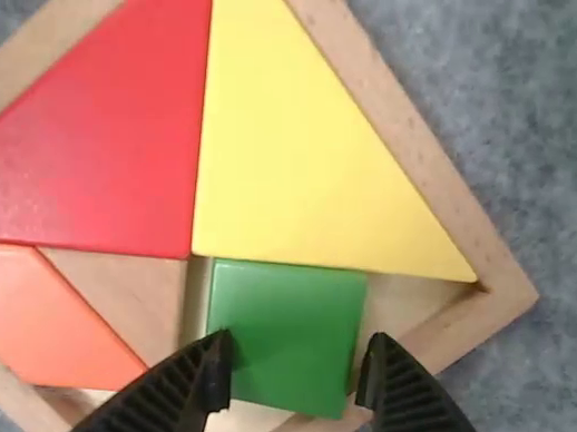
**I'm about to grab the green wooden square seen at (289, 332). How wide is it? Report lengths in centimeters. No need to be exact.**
Close to 4 centimeters.

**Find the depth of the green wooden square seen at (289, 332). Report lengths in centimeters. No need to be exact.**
That's 12 centimeters.

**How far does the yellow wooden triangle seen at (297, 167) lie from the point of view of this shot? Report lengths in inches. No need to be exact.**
The depth is 4 inches.

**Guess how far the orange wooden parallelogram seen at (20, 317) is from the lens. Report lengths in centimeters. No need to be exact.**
I'd say 12 centimeters.

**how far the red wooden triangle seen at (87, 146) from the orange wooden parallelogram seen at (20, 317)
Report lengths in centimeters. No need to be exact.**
It's about 4 centimeters.

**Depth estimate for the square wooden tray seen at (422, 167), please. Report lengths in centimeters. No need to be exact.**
12 centimeters or so.

